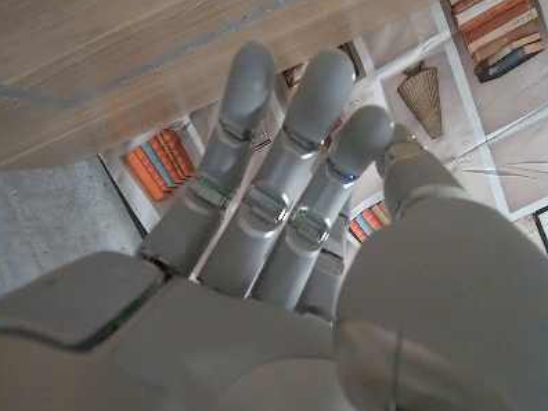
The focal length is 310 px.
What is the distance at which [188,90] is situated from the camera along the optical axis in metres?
0.503

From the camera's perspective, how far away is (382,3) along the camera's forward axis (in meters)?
0.466

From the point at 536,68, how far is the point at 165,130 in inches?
28.21

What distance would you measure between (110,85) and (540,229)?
2.531ft

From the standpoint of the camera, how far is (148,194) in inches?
27.21

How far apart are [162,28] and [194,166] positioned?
1.223ft

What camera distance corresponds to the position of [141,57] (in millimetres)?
350

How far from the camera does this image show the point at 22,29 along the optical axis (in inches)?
9.70

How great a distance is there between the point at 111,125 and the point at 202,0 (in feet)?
1.008

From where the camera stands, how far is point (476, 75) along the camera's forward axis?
557 mm

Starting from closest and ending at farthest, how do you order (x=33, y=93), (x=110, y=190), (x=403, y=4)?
(x=33, y=93)
(x=403, y=4)
(x=110, y=190)

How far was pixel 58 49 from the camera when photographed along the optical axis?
0.933 ft

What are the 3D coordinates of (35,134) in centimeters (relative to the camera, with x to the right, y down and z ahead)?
(-31.5, -8.5, 44.7)

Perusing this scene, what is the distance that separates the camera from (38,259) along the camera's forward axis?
1.746 ft

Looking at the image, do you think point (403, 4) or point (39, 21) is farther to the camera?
point (403, 4)

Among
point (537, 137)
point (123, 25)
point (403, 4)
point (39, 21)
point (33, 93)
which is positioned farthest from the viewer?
point (537, 137)

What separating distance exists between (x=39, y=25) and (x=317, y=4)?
0.282 meters

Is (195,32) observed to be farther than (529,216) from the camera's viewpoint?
No

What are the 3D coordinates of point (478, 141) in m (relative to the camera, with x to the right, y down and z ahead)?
(0.398, -0.114, 0.572)

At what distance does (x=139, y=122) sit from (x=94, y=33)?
0.295m

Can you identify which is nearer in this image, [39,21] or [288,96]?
[39,21]

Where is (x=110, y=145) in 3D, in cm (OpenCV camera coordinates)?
(-31.4, -10.4, 63.5)

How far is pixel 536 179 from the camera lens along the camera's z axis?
1.844 ft
